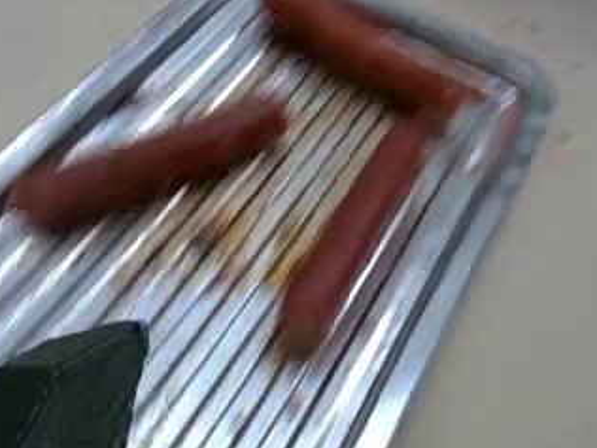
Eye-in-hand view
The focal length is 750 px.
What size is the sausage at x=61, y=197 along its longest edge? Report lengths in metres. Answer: 0.084
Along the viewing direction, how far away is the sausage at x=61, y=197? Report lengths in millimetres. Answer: 205
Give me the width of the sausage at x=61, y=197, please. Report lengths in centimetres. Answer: 1.6
